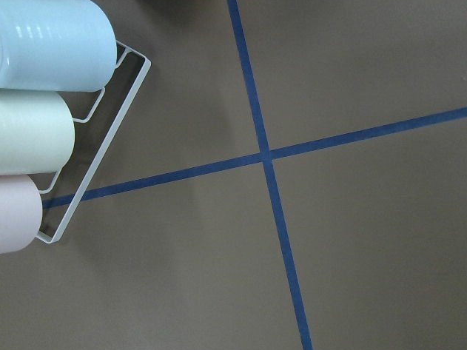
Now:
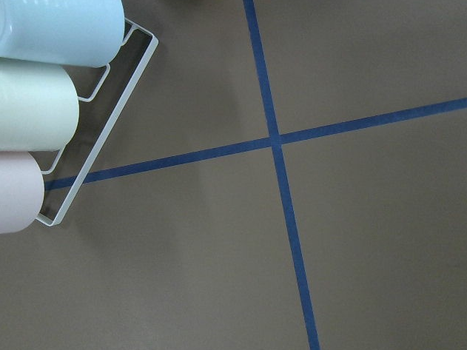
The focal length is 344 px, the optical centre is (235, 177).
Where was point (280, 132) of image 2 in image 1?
[271, 148]
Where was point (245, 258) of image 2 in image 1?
[239, 271]
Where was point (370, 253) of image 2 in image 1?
[361, 263]
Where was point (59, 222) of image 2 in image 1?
[58, 239]
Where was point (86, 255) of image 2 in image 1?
[85, 271]
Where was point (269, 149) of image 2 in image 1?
[260, 164]
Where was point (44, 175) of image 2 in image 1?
[43, 195]
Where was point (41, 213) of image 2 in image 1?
[41, 231]
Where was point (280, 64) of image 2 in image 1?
[269, 82]
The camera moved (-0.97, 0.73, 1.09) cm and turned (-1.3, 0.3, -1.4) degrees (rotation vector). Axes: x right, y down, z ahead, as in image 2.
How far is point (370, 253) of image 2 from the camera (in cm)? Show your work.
In image 1: (361, 263)
Lens distortion: small
Without the rotation = (361, 263) rotated by (1.3, -0.3, 1.4) degrees = (356, 258)
Shift in x = 356 - 370 = -14 px
Pixels from centre = 356 - 235 = 121 px
Depth = (focal length * move right - pixels from centre * move ahead) / shift = (344 * (-0.97) - 121 * 1.09) / (-14) = (-333.68 - 131.89) / (-14) = -465.57 / (-14) = 33.3 cm
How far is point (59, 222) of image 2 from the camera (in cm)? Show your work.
In image 1: (58, 239)
Lens distortion: small
Without the rotation = (58, 239) rotated by (1.3, -0.3, 1.4) degrees = (55, 227)
Shift in y = 227 - 222 = 5 px, too small to triangulate
Depth ≈ 37.1 cm
